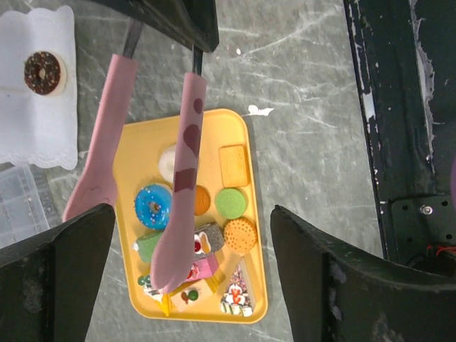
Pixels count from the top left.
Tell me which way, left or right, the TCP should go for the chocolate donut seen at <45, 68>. Left
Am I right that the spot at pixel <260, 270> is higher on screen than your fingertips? No
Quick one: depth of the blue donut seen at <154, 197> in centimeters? 44 centimeters
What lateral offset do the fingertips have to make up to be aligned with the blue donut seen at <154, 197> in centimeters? Left 7 centimeters
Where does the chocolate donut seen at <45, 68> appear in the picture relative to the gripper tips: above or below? Above
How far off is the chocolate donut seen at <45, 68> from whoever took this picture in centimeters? 46 centimeters
